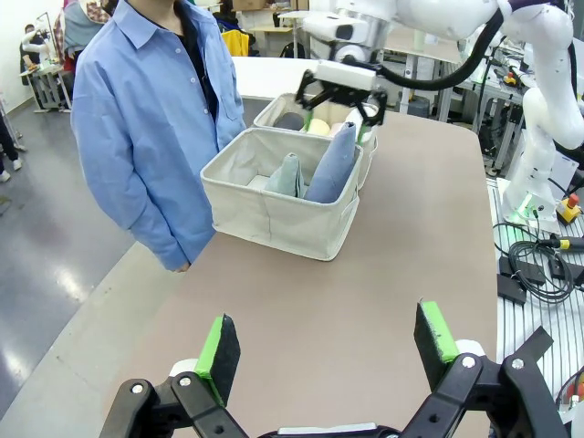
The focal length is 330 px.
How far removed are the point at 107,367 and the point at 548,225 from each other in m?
1.901

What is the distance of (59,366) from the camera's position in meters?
1.273

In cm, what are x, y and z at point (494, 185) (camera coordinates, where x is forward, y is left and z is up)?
(103.2, -73.4, 13.5)

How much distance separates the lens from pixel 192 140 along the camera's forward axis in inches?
28.37

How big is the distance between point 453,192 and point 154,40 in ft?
2.583

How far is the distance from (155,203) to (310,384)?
574mm

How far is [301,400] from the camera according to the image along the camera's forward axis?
440 mm

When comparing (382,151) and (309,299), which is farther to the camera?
(382,151)

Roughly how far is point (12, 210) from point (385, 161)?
3.142m

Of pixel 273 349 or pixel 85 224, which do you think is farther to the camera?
pixel 85 224

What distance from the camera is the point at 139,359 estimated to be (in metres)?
0.483

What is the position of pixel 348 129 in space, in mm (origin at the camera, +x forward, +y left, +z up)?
(618, -111, 182)

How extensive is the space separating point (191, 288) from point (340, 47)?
18.94 inches

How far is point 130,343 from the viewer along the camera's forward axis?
4.623 ft

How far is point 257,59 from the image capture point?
1.710m

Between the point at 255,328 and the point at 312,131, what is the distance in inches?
21.86

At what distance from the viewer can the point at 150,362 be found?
48.0 cm

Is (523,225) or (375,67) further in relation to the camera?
(523,225)

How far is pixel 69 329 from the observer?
4.714 feet

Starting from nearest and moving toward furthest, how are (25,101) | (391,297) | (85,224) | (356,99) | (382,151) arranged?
(356,99) → (391,297) → (382,151) → (85,224) → (25,101)

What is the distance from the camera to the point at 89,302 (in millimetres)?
1574

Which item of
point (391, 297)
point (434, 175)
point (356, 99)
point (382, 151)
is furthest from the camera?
point (382, 151)

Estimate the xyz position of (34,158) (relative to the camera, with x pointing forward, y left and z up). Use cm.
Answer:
(291.8, 293.0, 73.9)
